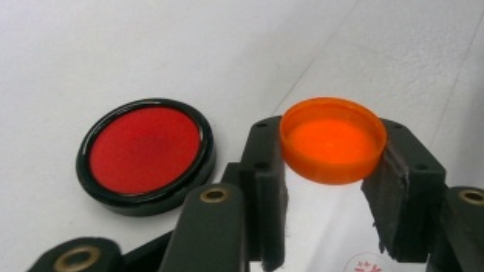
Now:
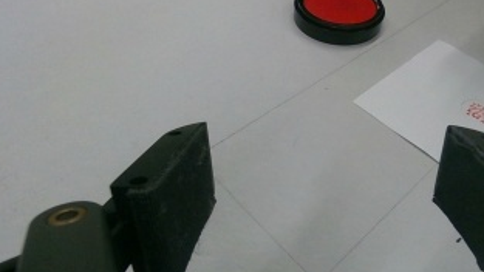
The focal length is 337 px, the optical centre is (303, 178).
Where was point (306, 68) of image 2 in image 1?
out of view
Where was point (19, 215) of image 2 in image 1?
out of view
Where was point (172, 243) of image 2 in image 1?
on the gripper
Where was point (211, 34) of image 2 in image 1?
out of view
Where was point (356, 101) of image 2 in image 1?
out of view
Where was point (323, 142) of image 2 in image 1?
out of view
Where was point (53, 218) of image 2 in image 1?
on the gripper
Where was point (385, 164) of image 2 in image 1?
out of view
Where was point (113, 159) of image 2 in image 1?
out of view
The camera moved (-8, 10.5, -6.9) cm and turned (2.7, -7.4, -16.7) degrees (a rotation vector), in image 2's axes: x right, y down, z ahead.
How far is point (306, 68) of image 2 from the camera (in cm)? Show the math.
Same point in image 1: out of view, so can't triangulate
Estimated depth ≈ 22.9 cm
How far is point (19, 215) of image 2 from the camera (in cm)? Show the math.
Same point in image 1: out of view, so can't triangulate
Estimated depth ≈ 15.5 cm
